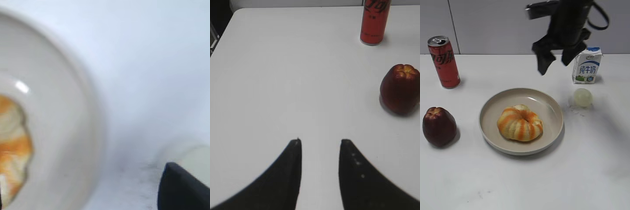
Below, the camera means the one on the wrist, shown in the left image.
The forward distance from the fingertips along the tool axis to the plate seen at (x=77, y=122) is 0.109m.
